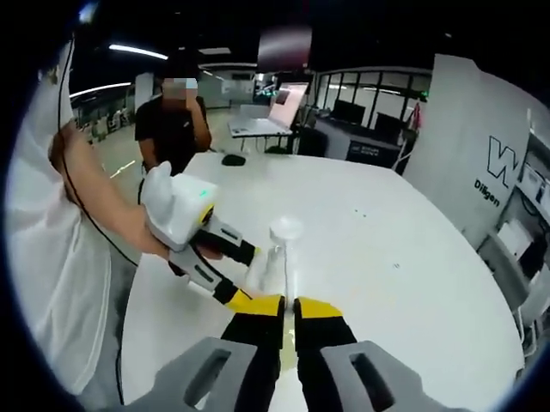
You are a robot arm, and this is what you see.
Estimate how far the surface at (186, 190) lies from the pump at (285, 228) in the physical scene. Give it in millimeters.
103 mm
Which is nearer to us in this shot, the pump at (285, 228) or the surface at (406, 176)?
the pump at (285, 228)
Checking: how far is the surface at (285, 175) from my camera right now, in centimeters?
71.4 cm
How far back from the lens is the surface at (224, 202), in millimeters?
509 mm
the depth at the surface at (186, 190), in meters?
0.158 m
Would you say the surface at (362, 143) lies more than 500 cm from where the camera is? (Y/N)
N
